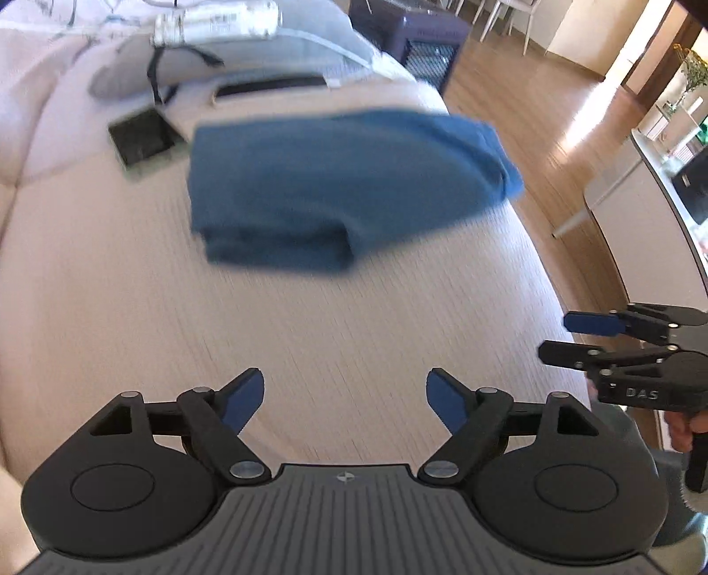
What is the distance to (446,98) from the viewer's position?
1.11 metres

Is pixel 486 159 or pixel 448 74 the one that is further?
pixel 448 74

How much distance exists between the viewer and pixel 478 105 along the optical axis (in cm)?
113.8

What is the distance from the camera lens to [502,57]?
5.052ft

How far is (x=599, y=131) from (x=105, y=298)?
237.0cm

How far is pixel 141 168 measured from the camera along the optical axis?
0.904ft

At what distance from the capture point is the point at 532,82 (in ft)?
4.72

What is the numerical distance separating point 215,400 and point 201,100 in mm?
401

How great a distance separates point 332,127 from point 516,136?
1190 millimetres

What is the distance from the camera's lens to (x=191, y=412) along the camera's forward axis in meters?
0.08

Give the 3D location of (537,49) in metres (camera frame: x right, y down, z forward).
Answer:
(1.624, -2.081, 1.796)

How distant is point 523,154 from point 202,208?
1.24 meters

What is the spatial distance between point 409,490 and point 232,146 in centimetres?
27.0

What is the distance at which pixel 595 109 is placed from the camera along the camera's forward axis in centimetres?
156.3

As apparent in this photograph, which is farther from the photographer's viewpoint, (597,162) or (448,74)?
(597,162)

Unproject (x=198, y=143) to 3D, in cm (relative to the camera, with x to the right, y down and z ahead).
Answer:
(-12.5, -13.5, 24.5)

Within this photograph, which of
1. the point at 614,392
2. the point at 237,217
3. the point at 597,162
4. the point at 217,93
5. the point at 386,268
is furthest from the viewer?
the point at 597,162

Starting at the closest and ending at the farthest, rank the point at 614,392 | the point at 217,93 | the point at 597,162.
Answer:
the point at 614,392 → the point at 217,93 → the point at 597,162

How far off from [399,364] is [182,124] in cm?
34.9

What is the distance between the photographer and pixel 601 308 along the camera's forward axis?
0.79m

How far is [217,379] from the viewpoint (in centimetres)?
22.6

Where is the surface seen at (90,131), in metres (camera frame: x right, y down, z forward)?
(-0.332, -0.220, 0.298)

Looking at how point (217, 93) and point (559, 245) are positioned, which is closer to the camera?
point (217, 93)
